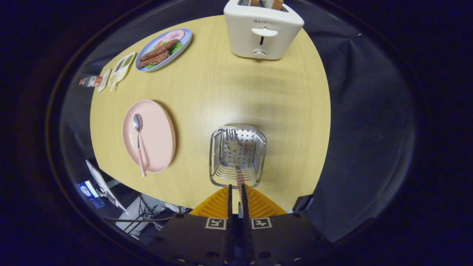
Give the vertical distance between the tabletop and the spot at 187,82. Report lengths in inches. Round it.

Measured up from the tabletop, the spot at 187,82 is at 0 in.

